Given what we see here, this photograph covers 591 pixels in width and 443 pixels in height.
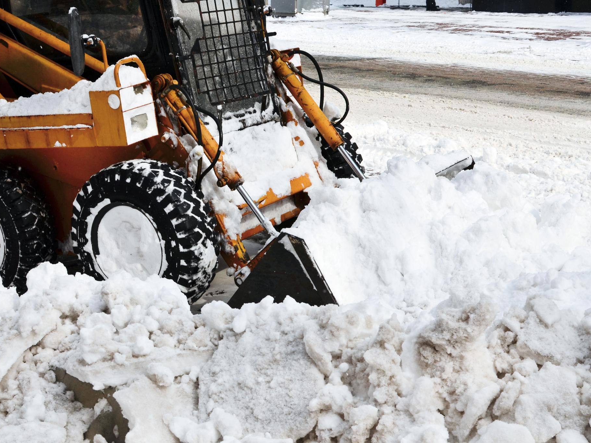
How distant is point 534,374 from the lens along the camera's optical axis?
221 centimetres

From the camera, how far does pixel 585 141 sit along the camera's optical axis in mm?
6810

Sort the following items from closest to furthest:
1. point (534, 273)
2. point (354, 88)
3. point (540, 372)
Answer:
point (540, 372)
point (534, 273)
point (354, 88)

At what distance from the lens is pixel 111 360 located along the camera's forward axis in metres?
2.51

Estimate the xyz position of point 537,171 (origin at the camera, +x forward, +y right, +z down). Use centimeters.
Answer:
(581, 213, -44)

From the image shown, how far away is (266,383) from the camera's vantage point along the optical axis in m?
2.43

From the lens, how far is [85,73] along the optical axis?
12.8 feet

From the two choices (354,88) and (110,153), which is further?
(354,88)

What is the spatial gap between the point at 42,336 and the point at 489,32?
619 inches

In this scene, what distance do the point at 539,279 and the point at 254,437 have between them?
4.92 ft

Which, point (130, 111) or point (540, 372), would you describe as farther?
point (130, 111)

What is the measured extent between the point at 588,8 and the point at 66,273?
66.7 ft

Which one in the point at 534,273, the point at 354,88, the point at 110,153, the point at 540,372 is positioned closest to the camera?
the point at 540,372

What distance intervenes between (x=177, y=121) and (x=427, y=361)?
6.56 feet

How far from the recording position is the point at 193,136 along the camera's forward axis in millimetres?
3550

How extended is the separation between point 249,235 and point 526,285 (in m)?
1.56

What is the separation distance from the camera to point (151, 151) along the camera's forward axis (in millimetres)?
3753

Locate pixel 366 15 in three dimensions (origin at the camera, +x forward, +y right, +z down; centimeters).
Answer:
(2283, 248, -716)

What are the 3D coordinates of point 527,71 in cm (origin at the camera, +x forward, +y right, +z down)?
(1102, 388, -250)

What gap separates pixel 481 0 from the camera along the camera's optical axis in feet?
73.7

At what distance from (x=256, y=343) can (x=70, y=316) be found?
833 mm

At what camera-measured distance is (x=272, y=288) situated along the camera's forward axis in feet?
10.4

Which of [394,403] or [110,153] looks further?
[110,153]
